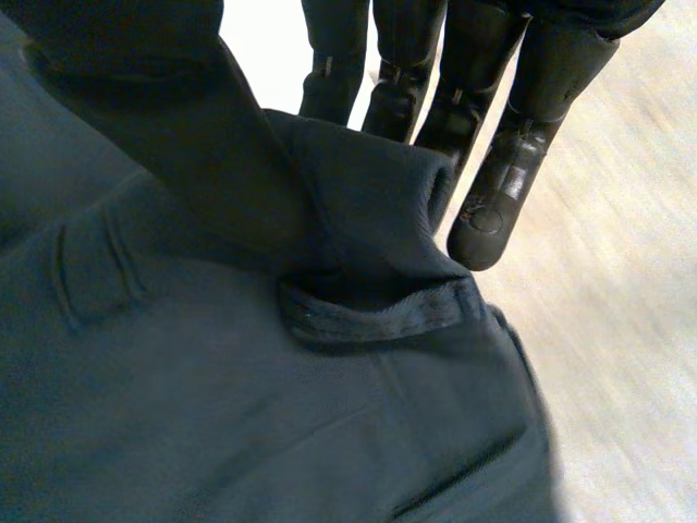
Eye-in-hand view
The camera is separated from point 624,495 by 475mm.
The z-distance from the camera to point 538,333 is 576mm.
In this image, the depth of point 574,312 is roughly 563mm.
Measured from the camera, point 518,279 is 614mm away.
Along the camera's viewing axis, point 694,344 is 490mm out.
